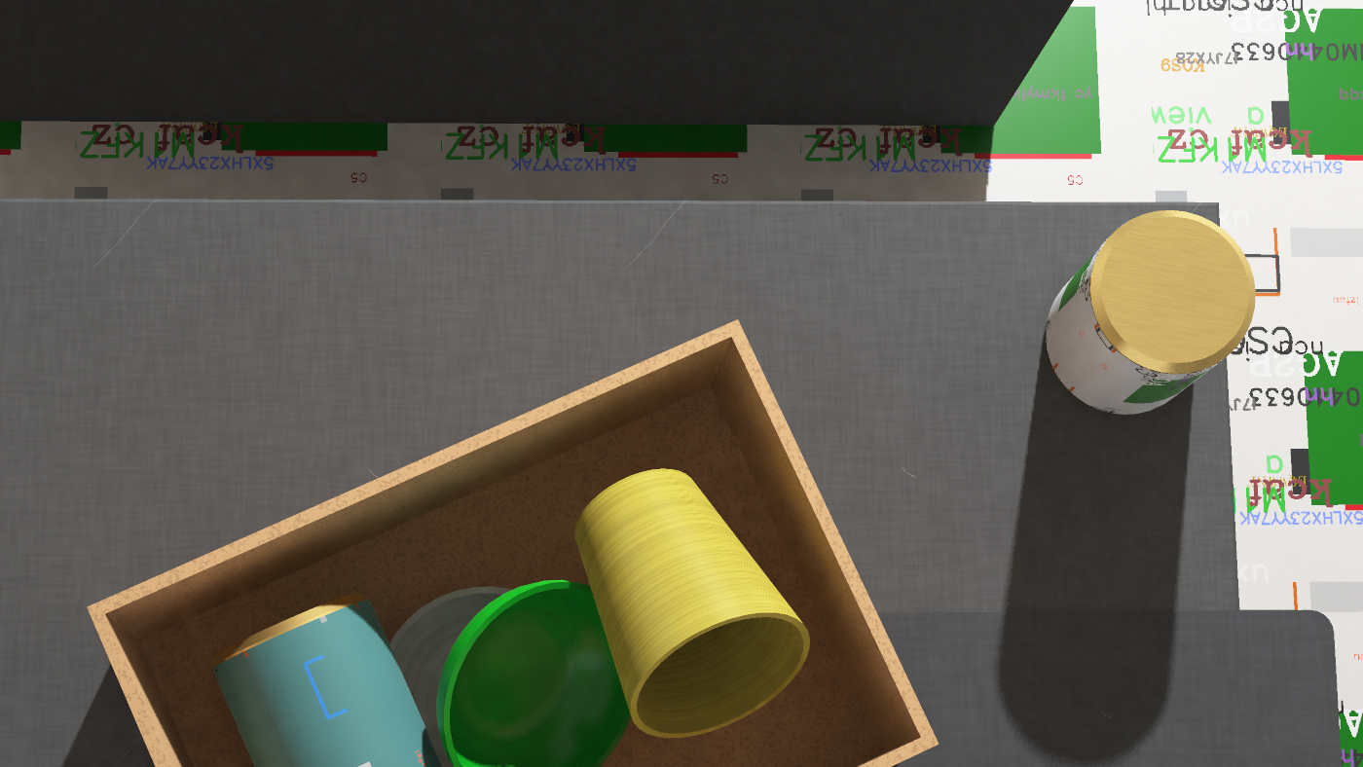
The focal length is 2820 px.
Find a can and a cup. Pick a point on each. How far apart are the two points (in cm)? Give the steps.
Can: pixel (1150, 312), depth: about 123.7 cm
Cup: pixel (678, 596), depth: about 116.2 cm
Offset in the image plane: about 23.9 cm
Depth offset = 123.7 - 116.2 = 7.5 cm
Straight-line distance = sqrt(offset in the image plane^2 + depth offset^2) = sqrt(23.9^2 + 7.5^2) = 25.0 cm
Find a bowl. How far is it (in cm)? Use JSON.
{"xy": [533, 683], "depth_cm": 125.6}
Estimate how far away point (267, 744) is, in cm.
119.8
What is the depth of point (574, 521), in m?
1.31
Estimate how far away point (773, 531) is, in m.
1.31
